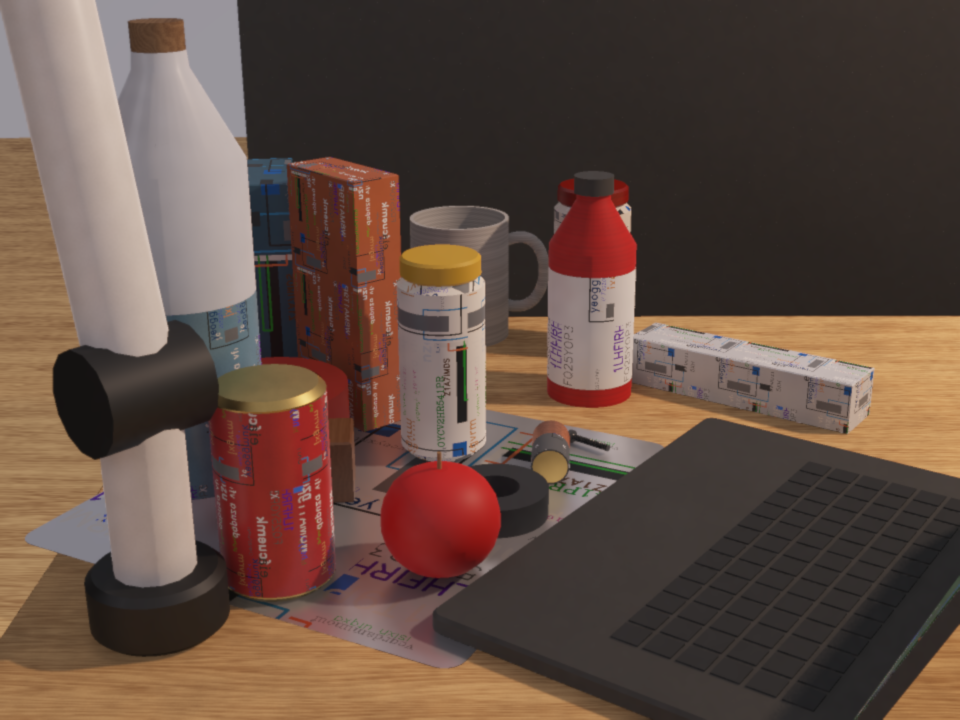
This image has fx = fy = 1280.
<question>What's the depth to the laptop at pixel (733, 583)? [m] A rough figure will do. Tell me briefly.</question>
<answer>Approximately 0.72 metres.</answer>
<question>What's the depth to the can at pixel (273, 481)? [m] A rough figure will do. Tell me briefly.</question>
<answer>Approximately 0.69 metres.</answer>
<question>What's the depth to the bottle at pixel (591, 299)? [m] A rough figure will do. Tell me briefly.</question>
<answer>Approximately 0.96 metres.</answer>
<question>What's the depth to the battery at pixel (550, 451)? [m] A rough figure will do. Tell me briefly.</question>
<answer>Approximately 0.86 metres.</answer>
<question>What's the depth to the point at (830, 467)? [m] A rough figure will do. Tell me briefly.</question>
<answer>Approximately 0.86 metres.</answer>
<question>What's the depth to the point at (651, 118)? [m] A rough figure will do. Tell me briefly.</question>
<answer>Approximately 1.39 metres.</answer>
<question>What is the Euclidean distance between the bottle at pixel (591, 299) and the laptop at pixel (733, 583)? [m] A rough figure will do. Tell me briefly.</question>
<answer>Just about 0.30 metres.</answer>
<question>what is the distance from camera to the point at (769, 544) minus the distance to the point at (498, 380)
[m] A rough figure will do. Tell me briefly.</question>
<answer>Estimated -0.29 metres.</answer>
